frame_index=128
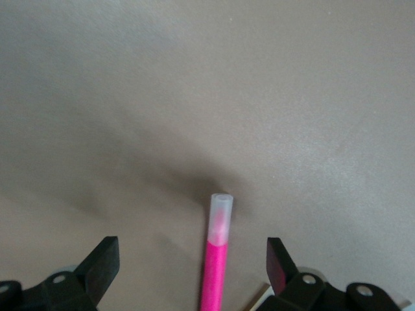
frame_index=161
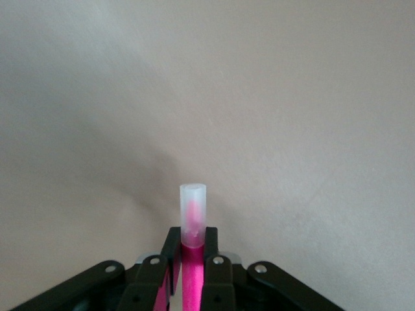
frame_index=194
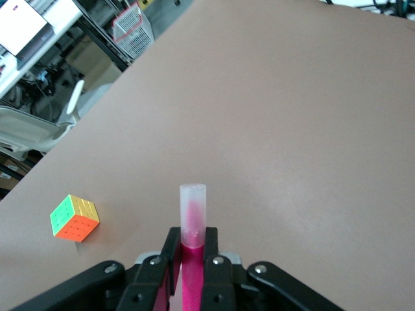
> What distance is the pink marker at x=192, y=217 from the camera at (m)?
0.143
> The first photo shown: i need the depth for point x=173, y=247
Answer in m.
0.193
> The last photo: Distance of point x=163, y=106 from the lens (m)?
0.577
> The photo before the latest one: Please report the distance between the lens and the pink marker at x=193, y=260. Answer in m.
0.145
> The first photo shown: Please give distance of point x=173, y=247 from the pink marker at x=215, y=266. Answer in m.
0.035
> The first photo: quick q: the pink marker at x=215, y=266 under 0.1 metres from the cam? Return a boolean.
false
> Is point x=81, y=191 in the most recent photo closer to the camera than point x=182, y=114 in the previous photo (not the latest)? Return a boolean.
false
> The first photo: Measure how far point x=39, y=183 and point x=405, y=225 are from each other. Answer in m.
0.277
